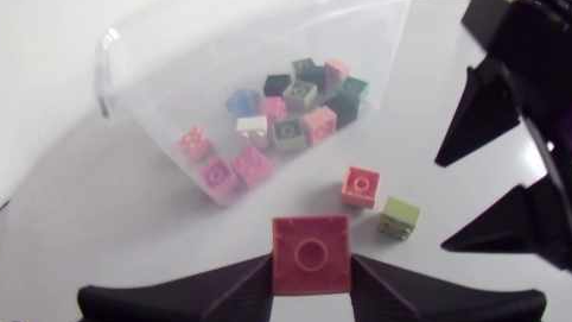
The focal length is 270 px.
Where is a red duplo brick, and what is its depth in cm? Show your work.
Pixel: (311, 238)
Edges: (312, 216), (312, 294)
Span in pixels = 294 − 216 = 78 px
Actual span ≈ 3.1 cm
Distance from the camera = focal length × actual span ÷ span in pixels = 270 × 3.1 ÷ 78 = 10.7 cm
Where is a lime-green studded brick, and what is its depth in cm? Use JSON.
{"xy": [400, 215], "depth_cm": 21.5}
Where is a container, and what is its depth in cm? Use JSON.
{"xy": [199, 48], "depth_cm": 11.6}
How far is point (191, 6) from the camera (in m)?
0.220
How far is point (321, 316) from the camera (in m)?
0.207
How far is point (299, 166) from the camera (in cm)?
28.8
